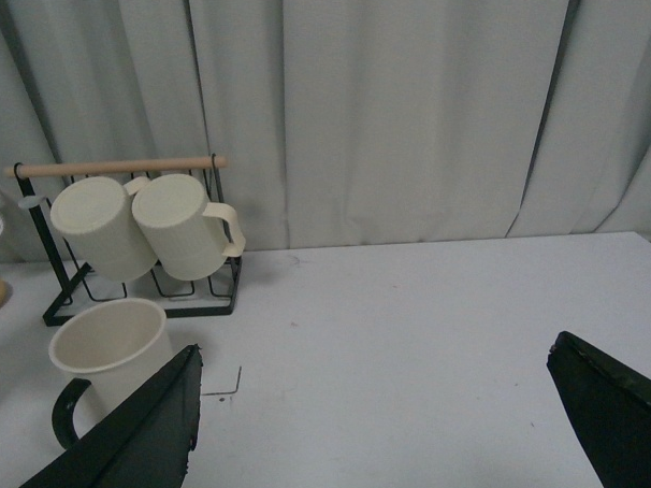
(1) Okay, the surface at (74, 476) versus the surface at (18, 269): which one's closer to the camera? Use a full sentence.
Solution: Of the surface at (18, 269) and the surface at (74, 476), the one nearer the lens is the surface at (74, 476).
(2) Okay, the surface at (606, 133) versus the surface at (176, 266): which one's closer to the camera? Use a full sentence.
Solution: Of the surface at (176, 266) and the surface at (606, 133), the one nearer the lens is the surface at (176, 266).
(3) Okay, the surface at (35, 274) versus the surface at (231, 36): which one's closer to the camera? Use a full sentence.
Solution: Of the surface at (231, 36) and the surface at (35, 274), the one nearer the lens is the surface at (231, 36).
